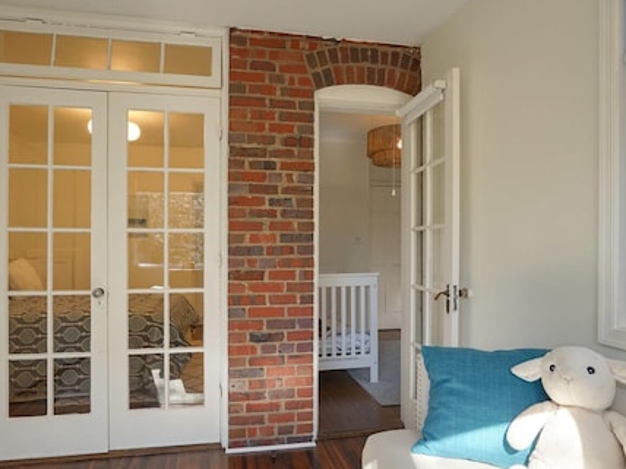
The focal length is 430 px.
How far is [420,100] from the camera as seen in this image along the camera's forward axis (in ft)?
8.48

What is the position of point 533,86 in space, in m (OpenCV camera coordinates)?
(0.97, -0.65, 1.91)

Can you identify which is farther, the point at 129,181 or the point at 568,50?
the point at 129,181

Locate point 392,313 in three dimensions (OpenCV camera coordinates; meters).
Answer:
(1.21, 1.21, 6.42)

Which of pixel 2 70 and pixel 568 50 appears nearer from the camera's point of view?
pixel 568 50

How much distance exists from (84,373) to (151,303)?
564 mm

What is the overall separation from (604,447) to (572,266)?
2.32 feet

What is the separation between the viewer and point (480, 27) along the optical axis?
7.53ft

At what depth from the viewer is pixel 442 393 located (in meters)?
1.52

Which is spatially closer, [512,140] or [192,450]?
[512,140]

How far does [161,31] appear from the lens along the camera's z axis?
2.66 meters

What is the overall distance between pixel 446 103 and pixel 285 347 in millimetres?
1729

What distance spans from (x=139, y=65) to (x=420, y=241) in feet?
6.75

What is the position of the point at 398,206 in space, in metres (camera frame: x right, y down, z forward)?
(1.28, -0.40, 6.38)

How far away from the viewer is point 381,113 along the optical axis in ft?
10.0

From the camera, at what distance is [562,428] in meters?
1.25

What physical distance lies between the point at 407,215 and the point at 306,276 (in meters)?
0.79

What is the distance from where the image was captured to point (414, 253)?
2.80m

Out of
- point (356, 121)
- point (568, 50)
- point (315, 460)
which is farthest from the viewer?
point (356, 121)

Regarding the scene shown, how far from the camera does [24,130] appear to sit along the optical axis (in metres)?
2.54

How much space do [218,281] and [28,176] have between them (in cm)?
127

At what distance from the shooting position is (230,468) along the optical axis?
236cm

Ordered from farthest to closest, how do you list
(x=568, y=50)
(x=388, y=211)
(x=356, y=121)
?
(x=388, y=211), (x=356, y=121), (x=568, y=50)
